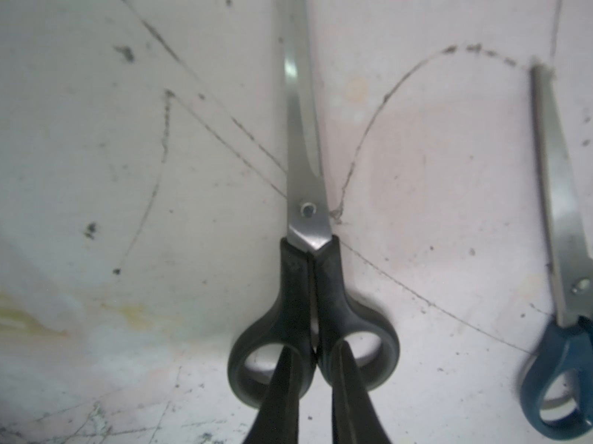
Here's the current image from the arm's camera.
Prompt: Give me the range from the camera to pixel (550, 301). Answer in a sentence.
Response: In this image, the depth of pixel (550, 301) is roughly 94mm.

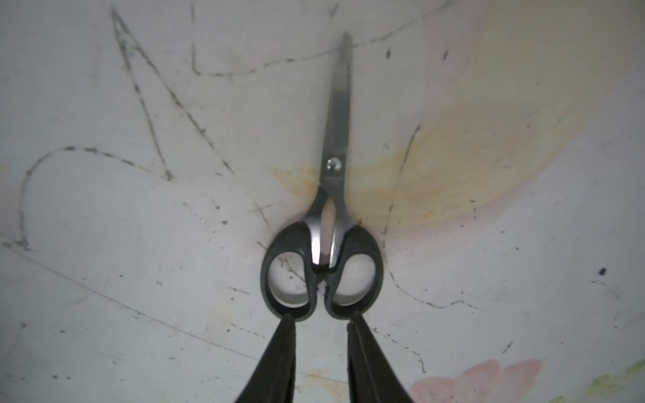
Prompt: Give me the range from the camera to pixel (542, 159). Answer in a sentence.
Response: In this image, the depth of pixel (542, 159) is roughly 96mm.

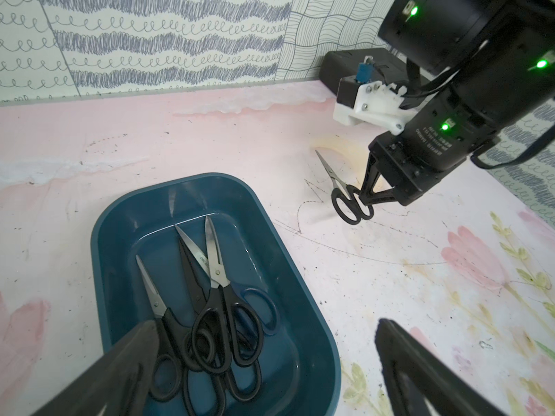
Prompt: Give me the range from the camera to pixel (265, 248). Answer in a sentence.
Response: In this image, the depth of pixel (265, 248) is roughly 272mm.

